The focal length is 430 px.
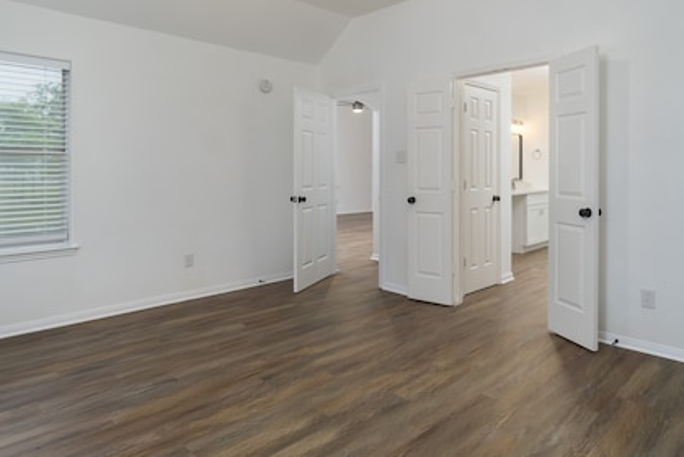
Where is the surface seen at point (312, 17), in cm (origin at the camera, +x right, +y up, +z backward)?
(-31, 241, -478)

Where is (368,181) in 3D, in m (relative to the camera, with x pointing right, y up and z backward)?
(0.85, 1.42, -12.66)

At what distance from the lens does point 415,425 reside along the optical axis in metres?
2.31

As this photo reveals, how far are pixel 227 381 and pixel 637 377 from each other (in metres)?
2.63

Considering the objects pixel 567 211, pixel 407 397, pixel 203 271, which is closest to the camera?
pixel 407 397

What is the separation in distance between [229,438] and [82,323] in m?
2.54

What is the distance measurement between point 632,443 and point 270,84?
15.8ft

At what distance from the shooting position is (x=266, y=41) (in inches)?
195

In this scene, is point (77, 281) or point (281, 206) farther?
point (281, 206)

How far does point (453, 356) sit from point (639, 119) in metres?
2.21

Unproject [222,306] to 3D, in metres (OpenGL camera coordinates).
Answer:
(-1.15, -0.75, -4.57)

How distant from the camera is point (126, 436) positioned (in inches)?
95.3

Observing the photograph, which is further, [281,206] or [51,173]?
[281,206]

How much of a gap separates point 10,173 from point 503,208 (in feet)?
15.8

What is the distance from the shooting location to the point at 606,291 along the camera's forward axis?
3.17m

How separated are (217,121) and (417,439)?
12.9 feet

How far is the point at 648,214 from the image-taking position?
2911 millimetres

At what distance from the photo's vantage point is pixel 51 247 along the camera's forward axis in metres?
4.09

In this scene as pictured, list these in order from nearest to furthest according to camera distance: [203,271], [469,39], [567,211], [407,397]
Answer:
[407,397] → [567,211] → [469,39] → [203,271]

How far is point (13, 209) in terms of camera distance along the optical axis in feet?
13.2

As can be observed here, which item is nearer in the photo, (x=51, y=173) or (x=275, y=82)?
(x=51, y=173)

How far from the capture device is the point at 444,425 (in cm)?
229

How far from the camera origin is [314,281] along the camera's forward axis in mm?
5301
